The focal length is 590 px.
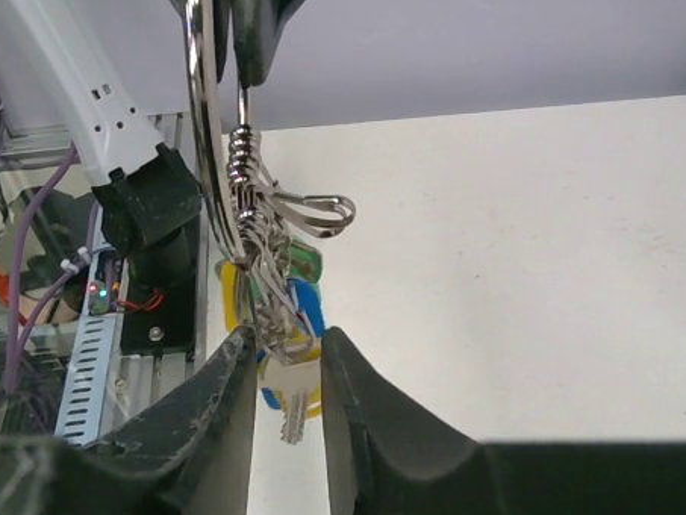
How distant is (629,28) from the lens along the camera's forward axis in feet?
2.714

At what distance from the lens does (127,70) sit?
2.495 ft

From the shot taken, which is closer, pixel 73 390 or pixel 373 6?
pixel 73 390

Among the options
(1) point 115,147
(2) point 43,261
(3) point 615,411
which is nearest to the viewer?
(1) point 115,147

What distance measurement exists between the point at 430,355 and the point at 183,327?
23.0 cm

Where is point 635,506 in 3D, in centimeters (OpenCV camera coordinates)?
(1.6, 1.4, 3.3)

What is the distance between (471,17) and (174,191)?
489 mm

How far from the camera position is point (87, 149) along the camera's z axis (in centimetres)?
46.7

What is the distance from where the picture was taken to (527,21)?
800mm

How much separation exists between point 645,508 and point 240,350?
0.313 feet

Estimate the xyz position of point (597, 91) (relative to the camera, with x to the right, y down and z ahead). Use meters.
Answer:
(0.369, -0.241, 0.891)

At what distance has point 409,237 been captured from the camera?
645 mm

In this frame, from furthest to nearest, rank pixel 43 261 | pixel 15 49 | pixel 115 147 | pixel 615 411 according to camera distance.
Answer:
pixel 15 49 → pixel 43 261 → pixel 615 411 → pixel 115 147

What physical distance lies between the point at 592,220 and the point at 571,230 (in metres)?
0.034

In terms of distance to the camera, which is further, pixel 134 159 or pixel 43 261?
pixel 43 261

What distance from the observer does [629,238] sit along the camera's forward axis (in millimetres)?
647

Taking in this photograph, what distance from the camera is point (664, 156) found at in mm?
751

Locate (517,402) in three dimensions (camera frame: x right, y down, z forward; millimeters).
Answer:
(146, 122, 505)

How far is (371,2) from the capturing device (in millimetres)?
750

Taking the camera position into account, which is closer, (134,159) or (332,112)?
(134,159)

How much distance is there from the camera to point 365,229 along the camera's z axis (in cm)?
65.3

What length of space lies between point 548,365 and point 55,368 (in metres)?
0.452

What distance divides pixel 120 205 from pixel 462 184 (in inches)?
15.75
